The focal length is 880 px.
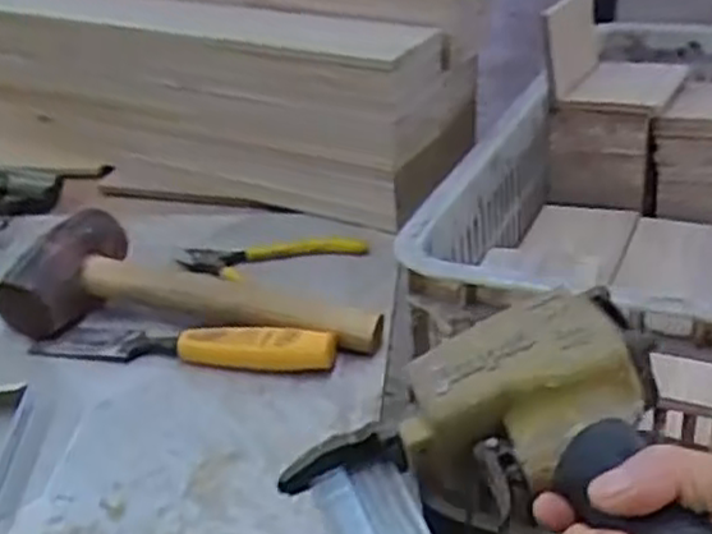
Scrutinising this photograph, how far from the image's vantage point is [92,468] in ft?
1.820

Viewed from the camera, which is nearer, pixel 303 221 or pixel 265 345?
pixel 265 345

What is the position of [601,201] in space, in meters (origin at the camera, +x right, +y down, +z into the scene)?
(0.244, -0.065, 0.879)

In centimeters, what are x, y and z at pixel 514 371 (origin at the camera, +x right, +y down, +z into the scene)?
(6.7, 4.4, 37.1)

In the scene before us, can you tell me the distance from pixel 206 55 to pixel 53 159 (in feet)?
0.936

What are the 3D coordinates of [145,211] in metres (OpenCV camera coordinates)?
(-0.207, -0.055, 0.867)

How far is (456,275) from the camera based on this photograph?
21.23 inches

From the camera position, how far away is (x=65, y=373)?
634mm

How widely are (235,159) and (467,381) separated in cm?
49.3

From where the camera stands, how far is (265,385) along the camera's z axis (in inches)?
23.88

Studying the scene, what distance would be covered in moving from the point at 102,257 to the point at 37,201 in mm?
220

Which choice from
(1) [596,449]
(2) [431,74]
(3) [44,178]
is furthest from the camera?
(3) [44,178]

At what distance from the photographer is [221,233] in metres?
0.820

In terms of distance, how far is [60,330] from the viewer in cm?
66.5

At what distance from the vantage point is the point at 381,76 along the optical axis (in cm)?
68.4

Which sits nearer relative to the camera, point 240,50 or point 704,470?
point 704,470

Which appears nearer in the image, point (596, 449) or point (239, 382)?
point (596, 449)

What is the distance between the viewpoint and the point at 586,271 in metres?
0.697

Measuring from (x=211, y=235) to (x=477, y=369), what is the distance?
0.486m

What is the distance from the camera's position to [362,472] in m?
0.384

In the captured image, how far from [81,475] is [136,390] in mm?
82

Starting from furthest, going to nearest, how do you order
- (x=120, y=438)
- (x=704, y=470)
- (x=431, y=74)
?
(x=431, y=74) > (x=120, y=438) > (x=704, y=470)

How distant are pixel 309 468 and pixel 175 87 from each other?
0.528m
